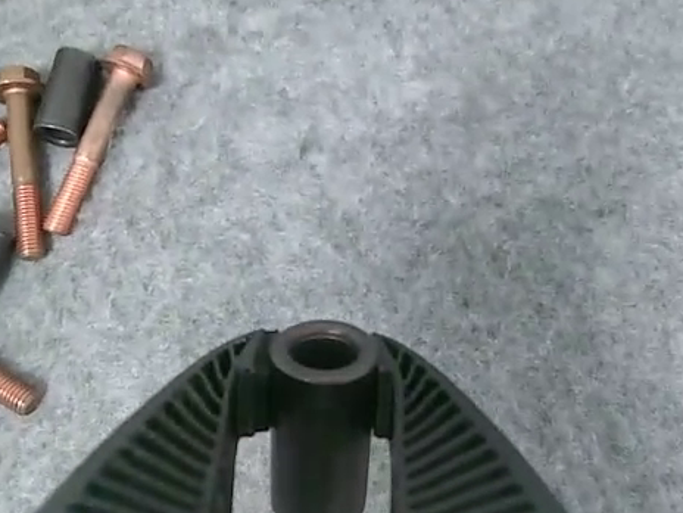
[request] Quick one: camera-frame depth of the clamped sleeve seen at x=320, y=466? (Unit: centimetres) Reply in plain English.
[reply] The range from the camera to the clamped sleeve seen at x=320, y=466 is 12.5 centimetres.
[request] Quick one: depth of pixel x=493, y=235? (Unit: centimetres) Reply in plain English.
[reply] The range from the camera to pixel x=493, y=235 is 23.4 centimetres.
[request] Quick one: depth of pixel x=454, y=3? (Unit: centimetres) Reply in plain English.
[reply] The range from the camera to pixel x=454, y=3 is 26.1 centimetres.
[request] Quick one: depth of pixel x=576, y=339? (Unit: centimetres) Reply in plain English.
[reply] The range from the camera to pixel x=576, y=339 is 22.1 centimetres.
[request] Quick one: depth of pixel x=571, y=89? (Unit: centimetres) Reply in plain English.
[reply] The range from the camera to pixel x=571, y=89 is 24.6 centimetres.
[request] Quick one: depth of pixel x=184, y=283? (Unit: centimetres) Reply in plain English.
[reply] The range from the camera to pixel x=184, y=283 is 24.1 centimetres.
